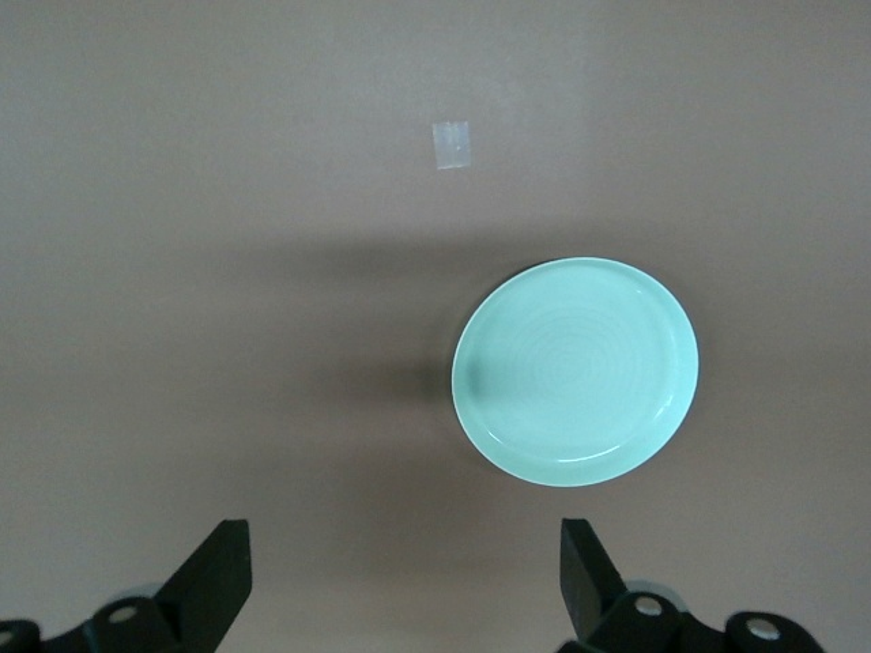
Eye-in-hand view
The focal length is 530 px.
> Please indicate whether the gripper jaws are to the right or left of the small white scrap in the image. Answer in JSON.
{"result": "left"}
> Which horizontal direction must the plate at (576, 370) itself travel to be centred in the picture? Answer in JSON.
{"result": "left"}
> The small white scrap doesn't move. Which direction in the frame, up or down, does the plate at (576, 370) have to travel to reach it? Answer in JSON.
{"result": "up"}
